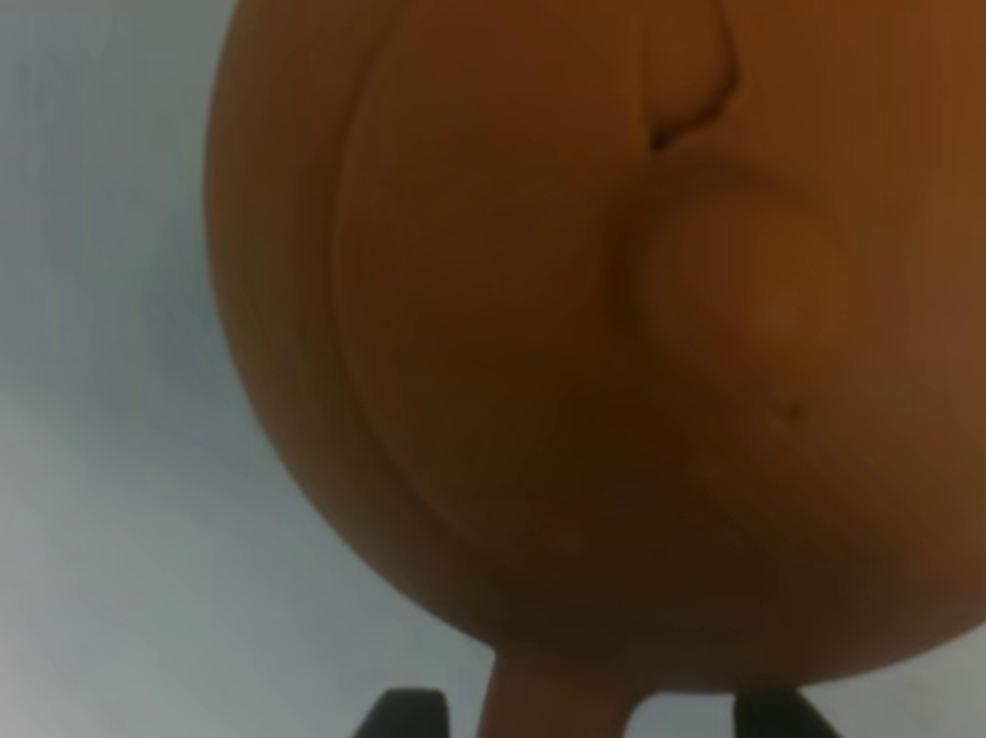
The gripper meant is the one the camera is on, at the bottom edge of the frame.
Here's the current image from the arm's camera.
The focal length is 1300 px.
Q: The teapot at (733,261), left or right of the fingertips, and how much in inches?
A: right: 0.3 inches
Q: Up or down in the image to point at the teapot at (733,261)?
A. down
B. up
A: B
